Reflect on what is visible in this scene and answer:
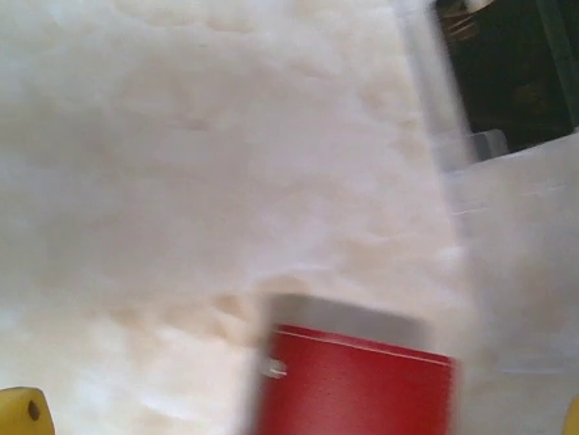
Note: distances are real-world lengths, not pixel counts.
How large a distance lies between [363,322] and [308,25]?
13.2cm

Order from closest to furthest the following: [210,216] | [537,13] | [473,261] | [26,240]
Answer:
[26,240]
[210,216]
[537,13]
[473,261]

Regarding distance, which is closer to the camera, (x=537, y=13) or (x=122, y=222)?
(x=122, y=222)

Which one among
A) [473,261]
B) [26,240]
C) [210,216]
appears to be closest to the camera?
[26,240]

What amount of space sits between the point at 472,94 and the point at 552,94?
3.6cm

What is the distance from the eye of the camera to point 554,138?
0.225 meters

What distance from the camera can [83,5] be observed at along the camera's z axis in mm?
189

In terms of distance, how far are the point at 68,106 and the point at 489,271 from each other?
199mm

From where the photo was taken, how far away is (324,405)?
7.31 inches

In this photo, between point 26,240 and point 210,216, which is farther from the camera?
point 210,216

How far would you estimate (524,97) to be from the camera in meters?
0.229

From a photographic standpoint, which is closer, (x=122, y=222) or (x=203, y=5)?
(x=122, y=222)

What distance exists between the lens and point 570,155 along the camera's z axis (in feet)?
0.959

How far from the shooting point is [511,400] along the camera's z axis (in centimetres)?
24.3

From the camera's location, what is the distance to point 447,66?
0.840ft

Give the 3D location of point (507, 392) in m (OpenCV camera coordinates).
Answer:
(0.105, 0.085, 0.243)

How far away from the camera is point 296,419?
0.184 metres

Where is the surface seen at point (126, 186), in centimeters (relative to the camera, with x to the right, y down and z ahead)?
(-5.8, -1.1, 18.5)

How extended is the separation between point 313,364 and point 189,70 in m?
0.122

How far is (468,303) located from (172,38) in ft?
0.575

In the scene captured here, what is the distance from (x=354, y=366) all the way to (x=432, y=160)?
4.34 inches

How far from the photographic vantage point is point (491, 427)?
9.27 inches

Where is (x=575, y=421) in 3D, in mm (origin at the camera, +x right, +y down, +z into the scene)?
(51, 36, 89)
